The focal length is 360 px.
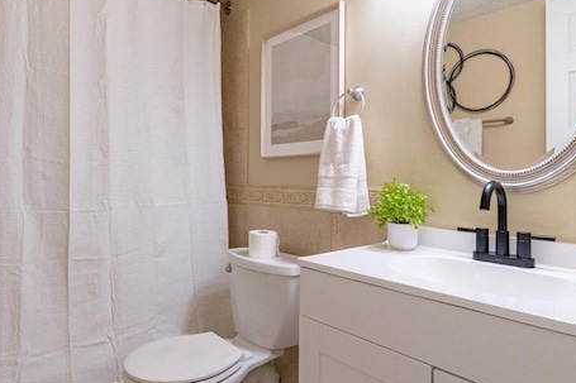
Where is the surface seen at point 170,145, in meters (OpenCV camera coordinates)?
(-0.58, -0.23, 1.75)

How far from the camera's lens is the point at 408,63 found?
4.18 ft

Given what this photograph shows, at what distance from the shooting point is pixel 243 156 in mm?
2020

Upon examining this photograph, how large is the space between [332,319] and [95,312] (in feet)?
3.57

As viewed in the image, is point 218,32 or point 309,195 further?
point 218,32

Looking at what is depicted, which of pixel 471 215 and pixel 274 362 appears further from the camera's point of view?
pixel 274 362

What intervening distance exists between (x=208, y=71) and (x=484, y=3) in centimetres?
132

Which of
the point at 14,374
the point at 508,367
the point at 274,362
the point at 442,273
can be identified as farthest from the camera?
the point at 274,362

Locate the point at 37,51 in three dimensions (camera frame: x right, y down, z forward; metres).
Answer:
(-0.99, -0.55, 1.34)

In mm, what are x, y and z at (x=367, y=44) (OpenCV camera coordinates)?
(307, -574, 1395)

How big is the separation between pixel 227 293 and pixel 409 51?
1466mm

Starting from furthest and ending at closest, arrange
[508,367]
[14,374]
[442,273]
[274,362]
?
[274,362] → [14,374] → [442,273] → [508,367]

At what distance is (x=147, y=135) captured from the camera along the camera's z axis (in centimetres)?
166

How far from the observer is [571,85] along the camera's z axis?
0.96 m

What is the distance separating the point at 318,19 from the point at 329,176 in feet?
2.40

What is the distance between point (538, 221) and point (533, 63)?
0.43 meters

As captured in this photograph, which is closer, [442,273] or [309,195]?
[442,273]

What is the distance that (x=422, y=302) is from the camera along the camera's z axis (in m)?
0.78

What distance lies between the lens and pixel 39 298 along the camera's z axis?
1370 mm

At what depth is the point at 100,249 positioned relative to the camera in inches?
59.3

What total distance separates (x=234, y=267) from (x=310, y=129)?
69 cm

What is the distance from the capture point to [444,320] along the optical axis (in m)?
0.75

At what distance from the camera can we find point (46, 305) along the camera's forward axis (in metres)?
1.38
